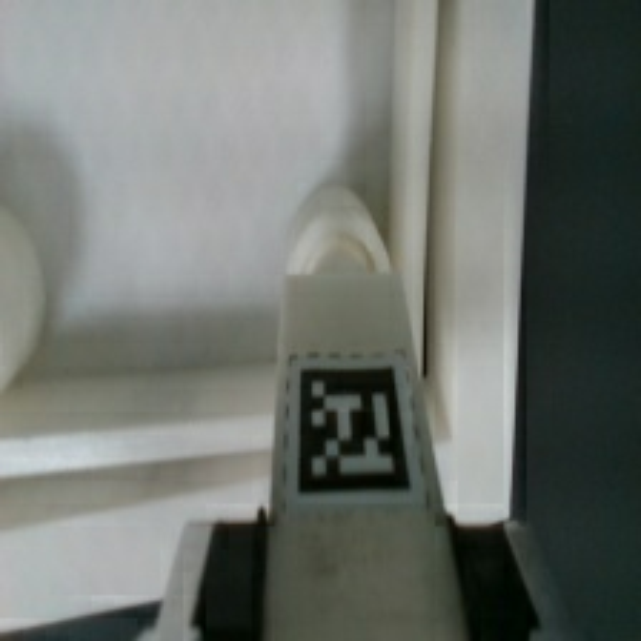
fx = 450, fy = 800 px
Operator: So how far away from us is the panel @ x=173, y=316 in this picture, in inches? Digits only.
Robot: 6.4
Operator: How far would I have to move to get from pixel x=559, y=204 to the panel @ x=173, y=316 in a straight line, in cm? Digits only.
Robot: 14.3
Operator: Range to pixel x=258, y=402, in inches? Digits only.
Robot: 6.2
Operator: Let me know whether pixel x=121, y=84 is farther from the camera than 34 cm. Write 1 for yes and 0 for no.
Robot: 0
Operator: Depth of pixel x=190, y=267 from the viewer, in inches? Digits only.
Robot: 6.3
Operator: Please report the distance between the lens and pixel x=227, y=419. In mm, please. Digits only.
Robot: 152
